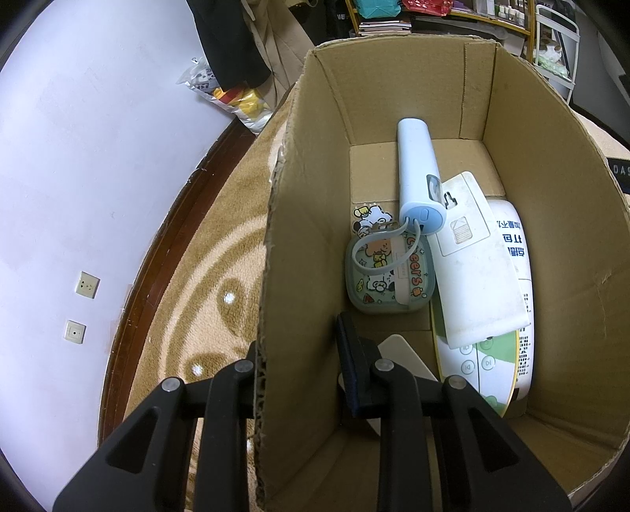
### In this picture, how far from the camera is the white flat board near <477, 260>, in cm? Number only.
11.2

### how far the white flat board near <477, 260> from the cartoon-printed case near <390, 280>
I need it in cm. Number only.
5.2

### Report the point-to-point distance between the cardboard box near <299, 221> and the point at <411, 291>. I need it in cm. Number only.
7.9

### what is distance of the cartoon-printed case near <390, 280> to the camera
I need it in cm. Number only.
13.4

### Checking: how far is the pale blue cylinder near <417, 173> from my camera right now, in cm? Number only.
13.1

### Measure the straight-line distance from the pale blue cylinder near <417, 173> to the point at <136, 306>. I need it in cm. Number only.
107.8

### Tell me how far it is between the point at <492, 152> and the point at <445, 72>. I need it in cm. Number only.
8.2

